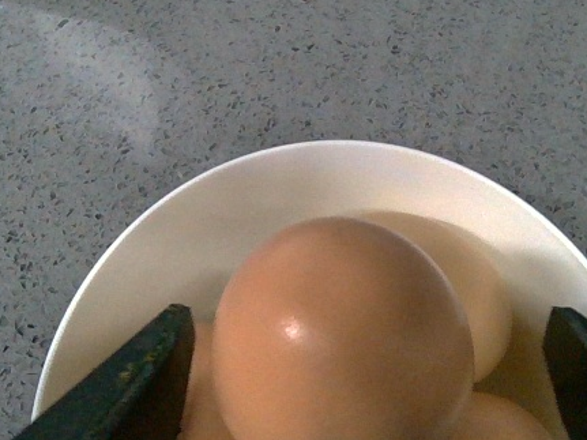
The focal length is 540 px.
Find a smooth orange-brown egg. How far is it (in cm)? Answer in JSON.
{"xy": [345, 353], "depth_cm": 7.1}
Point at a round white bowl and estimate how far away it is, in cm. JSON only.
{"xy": [177, 254], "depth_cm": 12.9}
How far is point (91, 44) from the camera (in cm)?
22.7
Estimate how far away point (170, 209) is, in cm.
12.5
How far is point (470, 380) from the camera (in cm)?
8.2
